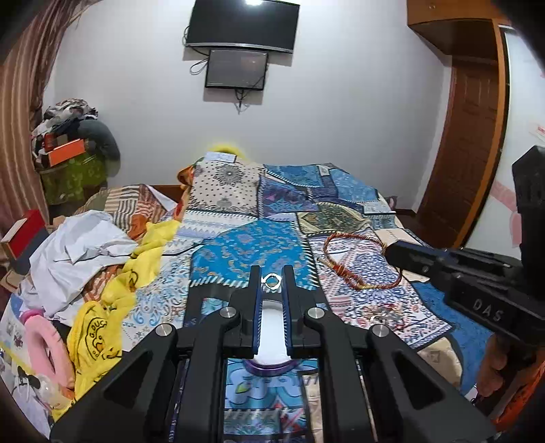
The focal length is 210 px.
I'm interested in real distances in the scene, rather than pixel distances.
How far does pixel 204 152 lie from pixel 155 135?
0.413 metres

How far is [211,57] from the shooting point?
1021mm

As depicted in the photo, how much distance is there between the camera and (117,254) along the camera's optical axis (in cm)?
51.7

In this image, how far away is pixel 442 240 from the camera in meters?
1.550

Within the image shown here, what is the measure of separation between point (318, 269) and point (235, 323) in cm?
32.8

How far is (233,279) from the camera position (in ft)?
1.057

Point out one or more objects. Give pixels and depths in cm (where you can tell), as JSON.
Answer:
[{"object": "small silver ring", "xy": [271, 282]}, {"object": "bed", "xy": [245, 245], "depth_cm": 40.3}]

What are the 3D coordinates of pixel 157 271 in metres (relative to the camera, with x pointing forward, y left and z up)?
(0.383, 0.242, -0.108)

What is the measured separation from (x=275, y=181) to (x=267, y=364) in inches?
25.97

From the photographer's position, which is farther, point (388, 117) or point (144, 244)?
point (388, 117)

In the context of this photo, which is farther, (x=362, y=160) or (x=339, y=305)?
(x=362, y=160)

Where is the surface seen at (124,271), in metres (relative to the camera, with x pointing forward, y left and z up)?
(0.415, 0.373, -0.129)

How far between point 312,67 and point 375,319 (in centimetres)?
158.9

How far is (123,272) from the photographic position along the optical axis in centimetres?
42.3

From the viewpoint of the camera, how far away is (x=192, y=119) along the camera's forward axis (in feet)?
4.221

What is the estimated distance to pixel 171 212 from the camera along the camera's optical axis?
32.11 inches

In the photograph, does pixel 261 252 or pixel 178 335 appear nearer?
pixel 178 335

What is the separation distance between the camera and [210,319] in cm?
7.6
